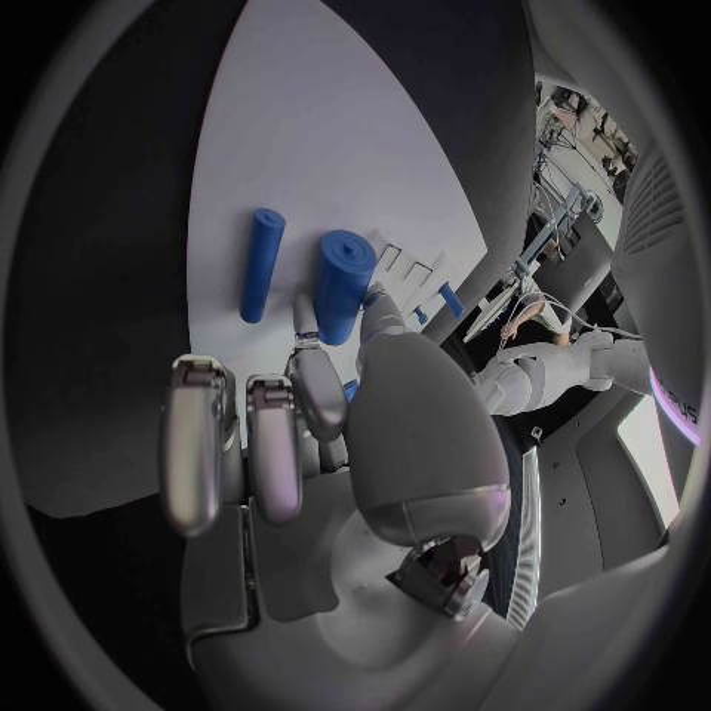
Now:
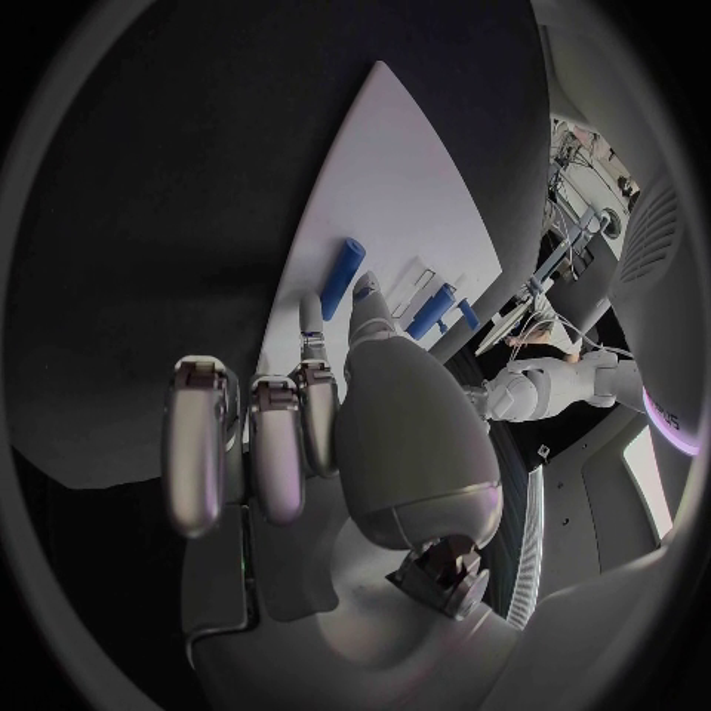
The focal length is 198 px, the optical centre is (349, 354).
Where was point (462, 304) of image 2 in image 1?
[444, 289]
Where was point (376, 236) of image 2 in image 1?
[311, 205]
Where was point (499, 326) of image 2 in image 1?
[487, 312]
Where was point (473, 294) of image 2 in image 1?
[456, 277]
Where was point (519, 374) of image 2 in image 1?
[510, 363]
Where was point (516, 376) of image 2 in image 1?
[507, 367]
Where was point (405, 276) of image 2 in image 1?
hidden
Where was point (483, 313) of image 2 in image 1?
[468, 299]
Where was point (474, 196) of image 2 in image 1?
[447, 151]
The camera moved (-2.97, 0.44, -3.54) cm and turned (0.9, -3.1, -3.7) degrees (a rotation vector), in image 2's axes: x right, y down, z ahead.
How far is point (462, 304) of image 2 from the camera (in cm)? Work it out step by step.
Match in image 1: (444, 289)
Lens distortion: too large to triangulate
Estimated depth ≈ 28.5 cm
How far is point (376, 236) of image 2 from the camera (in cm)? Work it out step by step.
Match in image 1: (311, 205)
Lens distortion: too large to triangulate
Estimated depth ≈ 12.7 cm
